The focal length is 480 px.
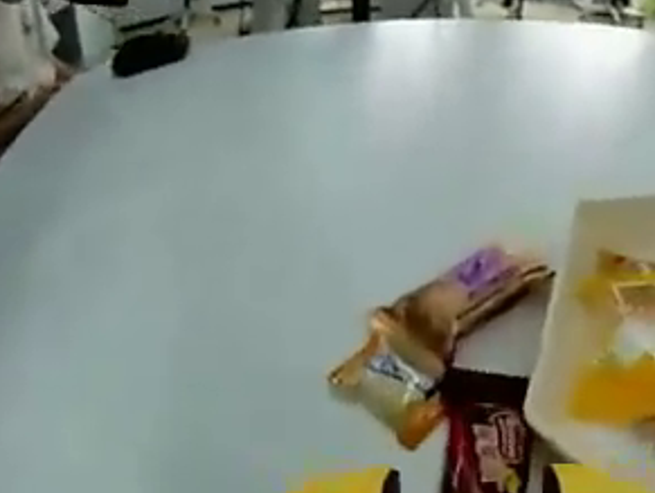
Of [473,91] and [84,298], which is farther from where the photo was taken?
[473,91]

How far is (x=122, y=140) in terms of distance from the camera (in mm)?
363

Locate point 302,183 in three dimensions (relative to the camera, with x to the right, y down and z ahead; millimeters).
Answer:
(-15, -37, 282)

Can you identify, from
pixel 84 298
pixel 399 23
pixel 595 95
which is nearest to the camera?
pixel 84 298

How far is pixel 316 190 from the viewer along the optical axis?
274mm

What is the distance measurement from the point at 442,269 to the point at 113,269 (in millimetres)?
174

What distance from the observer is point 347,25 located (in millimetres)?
552

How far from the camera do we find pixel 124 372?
19.0 cm

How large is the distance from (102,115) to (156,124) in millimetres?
90

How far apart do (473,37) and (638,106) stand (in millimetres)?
223

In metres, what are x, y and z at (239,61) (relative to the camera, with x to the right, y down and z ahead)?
(-0.102, -0.190, 0.476)

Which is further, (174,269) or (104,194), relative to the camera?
(104,194)

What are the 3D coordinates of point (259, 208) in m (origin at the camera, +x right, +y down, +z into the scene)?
(-0.039, -0.021, 0.268)

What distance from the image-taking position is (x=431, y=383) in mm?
158

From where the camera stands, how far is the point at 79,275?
0.242 metres

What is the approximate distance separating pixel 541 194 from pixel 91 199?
0.292 meters

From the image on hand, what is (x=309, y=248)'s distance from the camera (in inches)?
9.30

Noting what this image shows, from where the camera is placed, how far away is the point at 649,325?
143mm

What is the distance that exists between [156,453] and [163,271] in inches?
3.93

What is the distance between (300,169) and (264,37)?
0.329m

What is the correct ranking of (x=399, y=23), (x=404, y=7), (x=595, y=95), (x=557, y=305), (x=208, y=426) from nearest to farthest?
1. (x=557, y=305)
2. (x=208, y=426)
3. (x=595, y=95)
4. (x=399, y=23)
5. (x=404, y=7)

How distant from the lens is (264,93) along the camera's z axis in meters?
0.399
